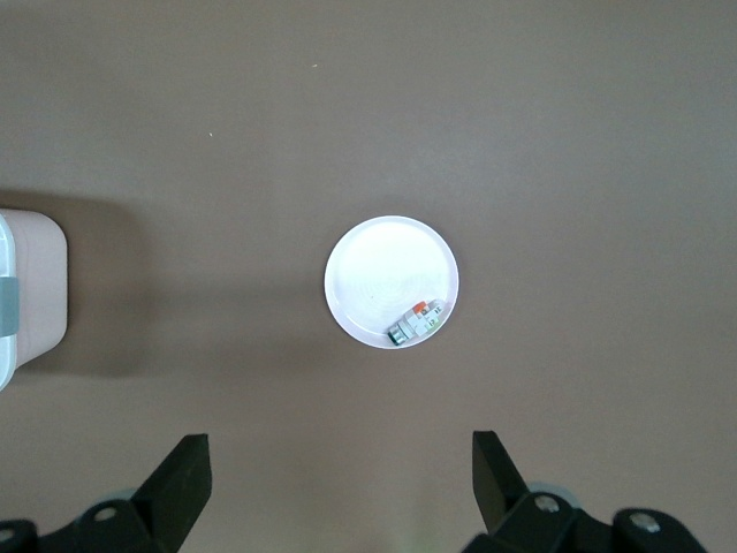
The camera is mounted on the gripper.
(1) Find the depth of point [73, 287]. (in inches) No need to be exact.
Solution: 25 inches
(2) What's the length of the vector from point [119, 318] to point [344, 498]? (in inches) No need to be exact.
Solution: 17 inches
(3) From the camera, how far is the pale pink plate? (in inches) No need to be exact.
Solution: 25 inches
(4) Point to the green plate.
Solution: I can't see the green plate here.
